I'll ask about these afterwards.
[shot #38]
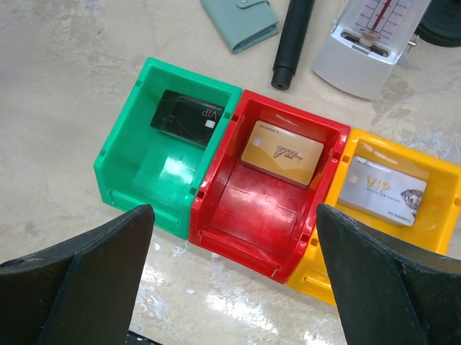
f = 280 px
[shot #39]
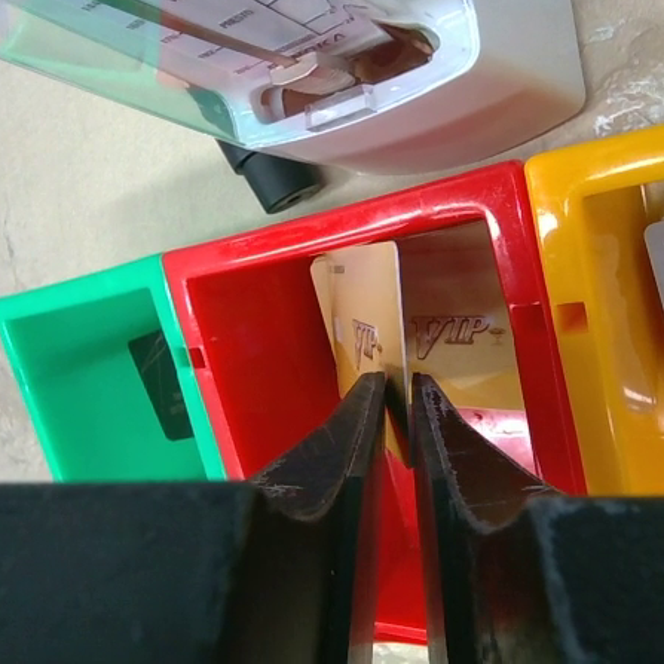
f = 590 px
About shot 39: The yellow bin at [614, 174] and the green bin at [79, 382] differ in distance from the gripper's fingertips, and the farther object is the green bin.
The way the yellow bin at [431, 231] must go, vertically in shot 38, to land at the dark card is up.
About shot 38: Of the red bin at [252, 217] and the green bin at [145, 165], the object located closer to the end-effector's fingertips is the red bin.
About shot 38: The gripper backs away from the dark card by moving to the right.
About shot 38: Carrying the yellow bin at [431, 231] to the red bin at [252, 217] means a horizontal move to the left in the frame.
